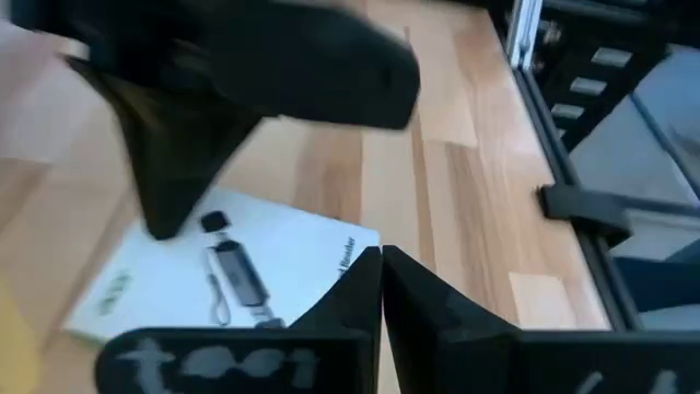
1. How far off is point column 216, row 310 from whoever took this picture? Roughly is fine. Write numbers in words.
sixteen centimetres
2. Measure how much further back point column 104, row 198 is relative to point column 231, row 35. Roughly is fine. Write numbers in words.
eleven centimetres
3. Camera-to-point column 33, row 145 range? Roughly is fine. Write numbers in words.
twenty-one centimetres
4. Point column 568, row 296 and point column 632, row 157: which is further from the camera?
point column 632, row 157
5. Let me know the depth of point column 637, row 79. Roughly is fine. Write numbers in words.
forty-three centimetres
